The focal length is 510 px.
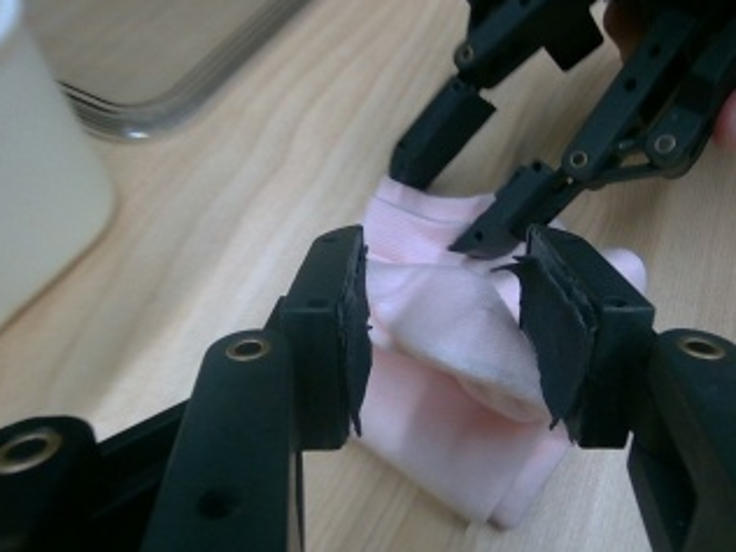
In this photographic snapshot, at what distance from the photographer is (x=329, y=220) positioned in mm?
191

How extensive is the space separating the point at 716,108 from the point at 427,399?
107 mm

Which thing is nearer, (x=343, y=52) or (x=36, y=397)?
(x=36, y=397)

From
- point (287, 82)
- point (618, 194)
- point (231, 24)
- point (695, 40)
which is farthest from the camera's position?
point (231, 24)

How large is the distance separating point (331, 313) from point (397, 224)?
10.6 cm

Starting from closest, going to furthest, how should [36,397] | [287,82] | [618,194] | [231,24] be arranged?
[36,397]
[618,194]
[287,82]
[231,24]

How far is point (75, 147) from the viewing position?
163 mm

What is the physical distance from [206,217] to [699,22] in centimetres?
16.6

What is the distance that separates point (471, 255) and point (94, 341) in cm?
12.4

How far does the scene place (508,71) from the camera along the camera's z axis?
17.2 cm

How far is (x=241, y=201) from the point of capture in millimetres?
196

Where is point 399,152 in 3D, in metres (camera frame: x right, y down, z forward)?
(0.011, -0.044, 0.179)

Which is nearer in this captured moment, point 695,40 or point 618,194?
point 695,40

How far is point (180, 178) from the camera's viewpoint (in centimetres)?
20.3

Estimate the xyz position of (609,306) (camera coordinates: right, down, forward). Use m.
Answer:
(0.034, 0.004, 0.069)

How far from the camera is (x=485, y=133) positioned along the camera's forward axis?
21.4 cm

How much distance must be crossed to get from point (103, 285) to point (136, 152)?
0.201 feet

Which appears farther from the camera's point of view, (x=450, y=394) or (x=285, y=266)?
(x=285, y=266)

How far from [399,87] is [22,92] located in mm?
145

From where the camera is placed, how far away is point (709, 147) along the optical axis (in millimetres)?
208

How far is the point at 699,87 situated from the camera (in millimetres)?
119

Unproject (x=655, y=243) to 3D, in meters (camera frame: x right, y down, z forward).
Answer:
(0.109, -0.012, 0.183)

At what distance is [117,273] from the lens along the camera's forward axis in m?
0.18
